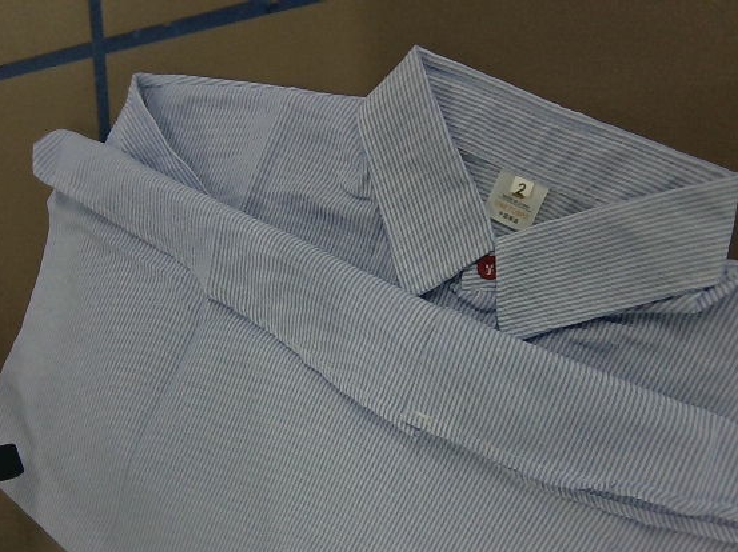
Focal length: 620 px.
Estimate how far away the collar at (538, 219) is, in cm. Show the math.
Physical span ≈ 17.2 cm
Endpoints: (366, 151), (707, 286)
Span in pixels = sqrt((707 - 366)^2 + (286 - 151)^2) = 367 px
Depth = focal length * physical span / span in pixels = 620 * 17.2 / 367 = 29.1 cm
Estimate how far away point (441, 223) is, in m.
0.31
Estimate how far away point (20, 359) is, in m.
0.42
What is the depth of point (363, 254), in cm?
32.7
